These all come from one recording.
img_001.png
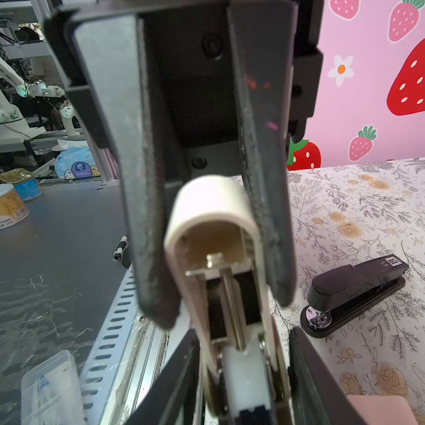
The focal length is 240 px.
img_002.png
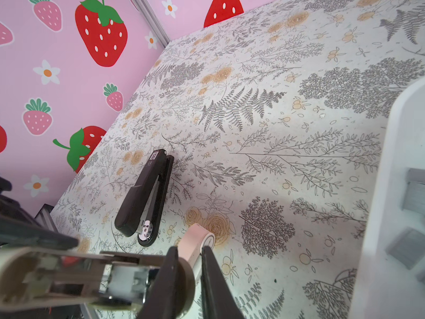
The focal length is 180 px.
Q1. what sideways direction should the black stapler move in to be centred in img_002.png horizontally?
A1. right

